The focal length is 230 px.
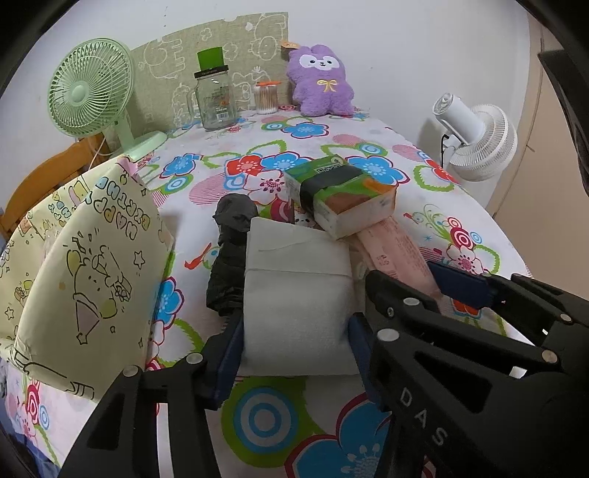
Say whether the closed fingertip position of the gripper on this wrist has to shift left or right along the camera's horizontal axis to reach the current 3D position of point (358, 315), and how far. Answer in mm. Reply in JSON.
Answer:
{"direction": "right", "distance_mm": 30}

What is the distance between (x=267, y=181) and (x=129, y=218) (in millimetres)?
158

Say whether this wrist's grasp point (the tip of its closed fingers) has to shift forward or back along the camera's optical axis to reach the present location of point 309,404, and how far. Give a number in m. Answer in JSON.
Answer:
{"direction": "back", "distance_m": 0.024}

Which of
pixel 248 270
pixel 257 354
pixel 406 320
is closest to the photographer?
pixel 406 320

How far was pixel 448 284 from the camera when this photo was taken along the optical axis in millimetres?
118

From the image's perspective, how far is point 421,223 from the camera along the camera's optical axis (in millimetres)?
192

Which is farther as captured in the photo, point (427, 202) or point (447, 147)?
point (447, 147)

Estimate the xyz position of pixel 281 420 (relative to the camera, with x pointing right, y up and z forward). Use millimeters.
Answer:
(-9, -90, 100)

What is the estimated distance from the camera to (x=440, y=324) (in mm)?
63

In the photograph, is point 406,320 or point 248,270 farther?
point 248,270

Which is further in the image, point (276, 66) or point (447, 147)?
point (447, 147)

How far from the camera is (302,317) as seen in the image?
107 mm

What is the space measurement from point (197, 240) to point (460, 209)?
0.279m

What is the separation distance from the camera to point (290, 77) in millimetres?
395

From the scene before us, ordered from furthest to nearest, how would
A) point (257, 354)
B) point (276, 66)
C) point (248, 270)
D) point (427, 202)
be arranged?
point (276, 66) > point (427, 202) > point (248, 270) > point (257, 354)

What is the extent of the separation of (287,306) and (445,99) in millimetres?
701

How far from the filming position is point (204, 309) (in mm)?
147

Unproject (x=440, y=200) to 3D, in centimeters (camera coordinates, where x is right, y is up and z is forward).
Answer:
(16.4, 6.4, 21.5)

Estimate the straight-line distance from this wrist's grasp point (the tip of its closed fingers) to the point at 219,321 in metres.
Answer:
0.053

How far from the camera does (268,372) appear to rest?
0.098m

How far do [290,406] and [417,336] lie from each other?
80mm

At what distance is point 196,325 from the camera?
13.9 cm

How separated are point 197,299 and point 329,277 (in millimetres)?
97

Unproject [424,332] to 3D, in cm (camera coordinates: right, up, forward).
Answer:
(4.5, -2.6, 6.7)

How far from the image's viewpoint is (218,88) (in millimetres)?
334

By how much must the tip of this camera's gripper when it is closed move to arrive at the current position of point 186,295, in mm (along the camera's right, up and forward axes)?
(-83, 6, 24)

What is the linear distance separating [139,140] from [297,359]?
0.593m
